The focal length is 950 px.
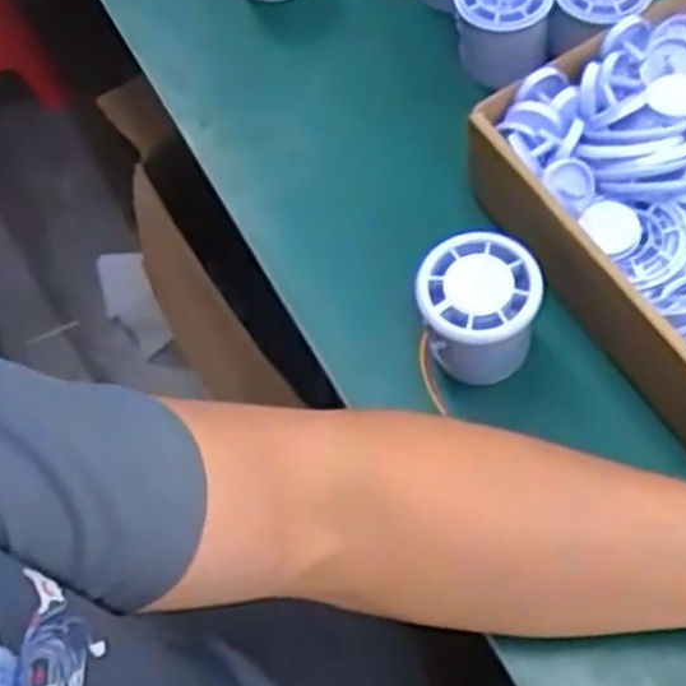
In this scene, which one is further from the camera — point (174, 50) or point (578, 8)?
point (174, 50)

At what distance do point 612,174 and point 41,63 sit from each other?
1062 millimetres

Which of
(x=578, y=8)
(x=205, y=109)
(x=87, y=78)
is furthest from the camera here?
(x=87, y=78)

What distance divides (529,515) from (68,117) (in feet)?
3.85

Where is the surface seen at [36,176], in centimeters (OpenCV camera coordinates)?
(-45.3, -24.9, 144.0)

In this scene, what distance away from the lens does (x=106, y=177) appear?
1.41m

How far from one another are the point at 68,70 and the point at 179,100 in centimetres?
82.7

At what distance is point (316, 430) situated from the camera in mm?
366

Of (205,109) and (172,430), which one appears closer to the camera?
(172,430)

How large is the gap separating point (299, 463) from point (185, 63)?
0.33 metres

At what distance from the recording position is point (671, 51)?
460 millimetres

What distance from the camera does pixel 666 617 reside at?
36.6cm

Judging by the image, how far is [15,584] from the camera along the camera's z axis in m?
0.26

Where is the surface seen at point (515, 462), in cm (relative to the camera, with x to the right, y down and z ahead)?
(6.7, 4.6, 36.3)

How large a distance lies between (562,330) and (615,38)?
0.15 m

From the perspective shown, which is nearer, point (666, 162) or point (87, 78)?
point (666, 162)

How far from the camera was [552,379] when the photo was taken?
46.8 cm

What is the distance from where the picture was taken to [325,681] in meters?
0.63

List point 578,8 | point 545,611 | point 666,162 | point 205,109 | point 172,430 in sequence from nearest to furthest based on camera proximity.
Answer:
point 172,430 < point 545,611 < point 666,162 < point 578,8 < point 205,109

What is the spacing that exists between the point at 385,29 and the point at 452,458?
32.3 centimetres

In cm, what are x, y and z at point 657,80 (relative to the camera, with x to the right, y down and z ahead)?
(16.0, -13.3, 46.3)

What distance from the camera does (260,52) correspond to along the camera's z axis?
584 millimetres

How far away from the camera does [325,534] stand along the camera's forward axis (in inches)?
14.37
